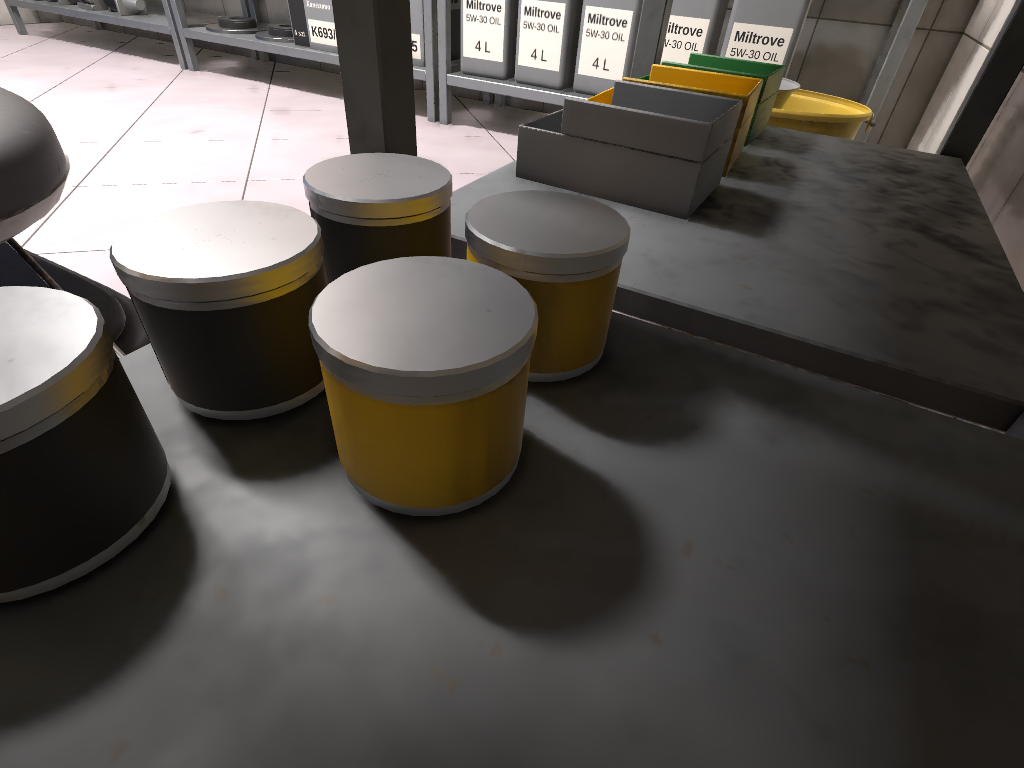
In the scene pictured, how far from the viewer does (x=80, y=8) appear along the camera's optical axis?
240.6cm

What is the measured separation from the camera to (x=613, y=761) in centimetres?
17.3

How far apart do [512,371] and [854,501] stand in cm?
18.7

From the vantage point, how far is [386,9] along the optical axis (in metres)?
0.368

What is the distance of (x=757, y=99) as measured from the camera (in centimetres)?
71.1

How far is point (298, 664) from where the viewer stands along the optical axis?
0.190 m

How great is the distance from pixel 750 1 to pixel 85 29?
11.270ft

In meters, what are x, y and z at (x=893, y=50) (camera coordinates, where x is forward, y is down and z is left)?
(1.178, -0.730, -0.836)

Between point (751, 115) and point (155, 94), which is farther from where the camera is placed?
point (155, 94)

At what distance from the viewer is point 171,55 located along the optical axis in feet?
8.083

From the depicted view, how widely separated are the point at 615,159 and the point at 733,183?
188 mm

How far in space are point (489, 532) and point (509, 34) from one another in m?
1.742

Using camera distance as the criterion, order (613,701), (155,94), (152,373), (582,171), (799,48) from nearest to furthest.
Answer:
(613,701) → (152,373) → (582,171) → (799,48) → (155,94)

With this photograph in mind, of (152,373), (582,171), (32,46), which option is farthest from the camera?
(32,46)

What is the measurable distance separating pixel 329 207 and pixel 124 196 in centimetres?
116.6

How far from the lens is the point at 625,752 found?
17.5 cm

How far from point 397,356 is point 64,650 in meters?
0.156

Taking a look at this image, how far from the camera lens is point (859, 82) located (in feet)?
5.050

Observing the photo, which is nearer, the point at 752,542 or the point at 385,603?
the point at 385,603

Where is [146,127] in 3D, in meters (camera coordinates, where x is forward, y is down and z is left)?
(1.574, -0.751, 1.070)

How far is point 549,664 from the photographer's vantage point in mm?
195

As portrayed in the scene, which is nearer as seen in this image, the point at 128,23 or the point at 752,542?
the point at 752,542

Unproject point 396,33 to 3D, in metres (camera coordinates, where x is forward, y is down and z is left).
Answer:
(0.384, -0.250, 0.082)
